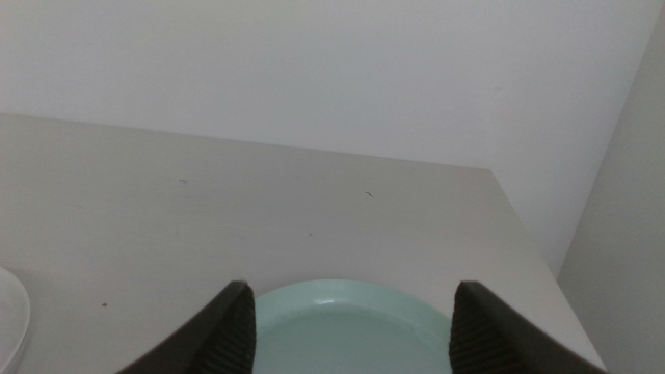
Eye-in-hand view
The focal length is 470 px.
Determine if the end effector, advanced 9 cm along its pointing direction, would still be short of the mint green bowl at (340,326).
yes
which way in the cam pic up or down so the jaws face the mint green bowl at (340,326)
Down, as the camera sees it.
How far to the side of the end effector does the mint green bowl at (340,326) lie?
Estimate: 0.2 cm left.
